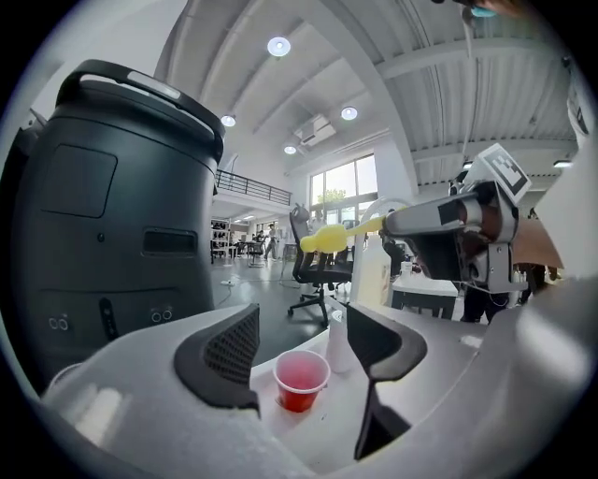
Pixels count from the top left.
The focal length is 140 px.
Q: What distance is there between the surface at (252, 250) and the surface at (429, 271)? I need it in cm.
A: 513 cm.
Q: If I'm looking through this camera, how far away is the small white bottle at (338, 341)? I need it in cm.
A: 21 cm.
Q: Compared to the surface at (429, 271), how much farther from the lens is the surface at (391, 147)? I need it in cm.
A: 355 cm.
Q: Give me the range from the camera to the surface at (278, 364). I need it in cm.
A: 15 cm.
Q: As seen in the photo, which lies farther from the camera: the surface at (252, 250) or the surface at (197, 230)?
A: The surface at (252, 250).
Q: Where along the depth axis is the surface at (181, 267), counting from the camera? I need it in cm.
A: 26 cm.
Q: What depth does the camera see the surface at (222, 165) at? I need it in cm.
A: 477 cm.
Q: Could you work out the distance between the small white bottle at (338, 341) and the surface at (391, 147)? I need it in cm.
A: 537 cm.
